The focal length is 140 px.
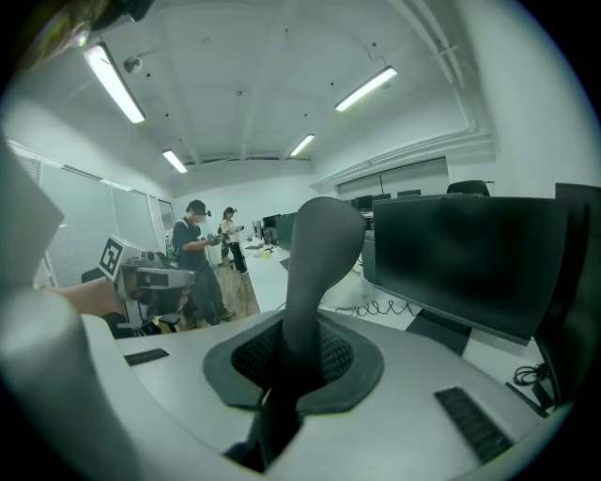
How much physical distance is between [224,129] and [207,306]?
12.478ft

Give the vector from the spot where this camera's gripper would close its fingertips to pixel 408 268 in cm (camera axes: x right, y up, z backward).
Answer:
(34.7, -4.0, -27.2)

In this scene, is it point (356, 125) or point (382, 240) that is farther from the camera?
point (356, 125)

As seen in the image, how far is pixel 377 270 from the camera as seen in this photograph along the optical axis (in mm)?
498

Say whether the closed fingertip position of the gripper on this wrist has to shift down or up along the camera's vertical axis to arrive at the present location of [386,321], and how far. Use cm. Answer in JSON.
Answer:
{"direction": "down", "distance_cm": 27.6}

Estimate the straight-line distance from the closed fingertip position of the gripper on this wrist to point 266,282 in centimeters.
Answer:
100.8

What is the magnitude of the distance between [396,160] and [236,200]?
179.29 inches

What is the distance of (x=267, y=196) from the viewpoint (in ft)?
15.102

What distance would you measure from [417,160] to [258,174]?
14.826ft

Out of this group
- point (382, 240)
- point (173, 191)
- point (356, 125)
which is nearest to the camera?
point (382, 240)

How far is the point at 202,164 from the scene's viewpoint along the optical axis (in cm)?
363.0

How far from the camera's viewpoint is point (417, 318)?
1.348 ft

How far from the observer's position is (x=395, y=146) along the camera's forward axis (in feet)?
7.728

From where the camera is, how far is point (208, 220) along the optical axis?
385.1cm

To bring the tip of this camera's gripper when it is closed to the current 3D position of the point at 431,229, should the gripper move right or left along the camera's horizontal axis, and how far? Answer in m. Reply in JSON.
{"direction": "right", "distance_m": 0.357}

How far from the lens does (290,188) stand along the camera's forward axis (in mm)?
4950

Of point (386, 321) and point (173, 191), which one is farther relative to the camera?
point (173, 191)

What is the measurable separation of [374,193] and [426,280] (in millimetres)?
4222

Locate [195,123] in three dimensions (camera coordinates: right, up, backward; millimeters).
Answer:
(-2273, 2520, -2170)

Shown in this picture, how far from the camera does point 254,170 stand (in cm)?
438.5

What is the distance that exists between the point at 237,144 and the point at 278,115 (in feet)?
5.357

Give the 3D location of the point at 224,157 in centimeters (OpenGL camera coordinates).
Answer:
(-253.2, 275.3, -410.6)

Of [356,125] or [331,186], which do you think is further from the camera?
[331,186]

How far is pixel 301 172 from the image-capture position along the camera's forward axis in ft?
16.851

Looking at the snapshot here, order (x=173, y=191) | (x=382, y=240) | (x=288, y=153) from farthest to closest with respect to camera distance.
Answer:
(x=288, y=153) > (x=173, y=191) > (x=382, y=240)

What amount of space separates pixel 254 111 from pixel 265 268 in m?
2.999

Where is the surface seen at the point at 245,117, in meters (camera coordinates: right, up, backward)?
(-1.147, 2.562, -2.367)
